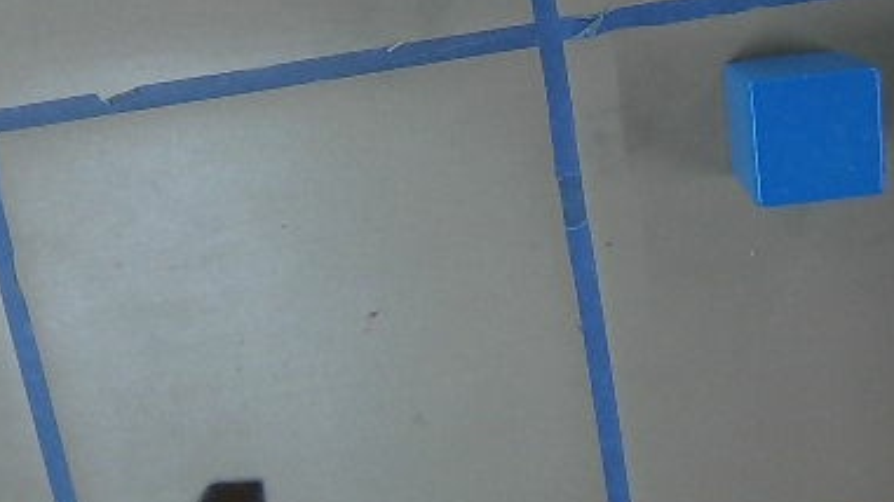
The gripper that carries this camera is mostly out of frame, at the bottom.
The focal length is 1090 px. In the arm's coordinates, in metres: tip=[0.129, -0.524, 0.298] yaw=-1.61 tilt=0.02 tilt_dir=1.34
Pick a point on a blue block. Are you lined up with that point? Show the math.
Blue block: at (801, 111)
Spot straight below the gripper: (553, 164)
Error right in the image ≈ 0.091 m
Error up in the image ≈ 0.027 m
Image right, in the arm's axes = (cos(yaw), sin(yaw)) = (cos(-1.61), sin(-1.61)) = (-0.039, -0.999)
Image up, in the arm's axes = (-sin(yaw), cos(yaw)) = (0.999, -0.039)
Move = error right × image right + error up × image up = 0.091 × (-0.039, -0.999) + 0.027 × (0.999, -0.039) = (0.023, -0.092) m
New position = tip + move = (0.129, -0.524) + (0.023, -0.092) = (0.152, -0.616) m
Length of the move = √(0.023² + (-0.092)²) = 0.095 m
Lined up (within 0.02 m)? 0.095 ≥ 0.02, so no
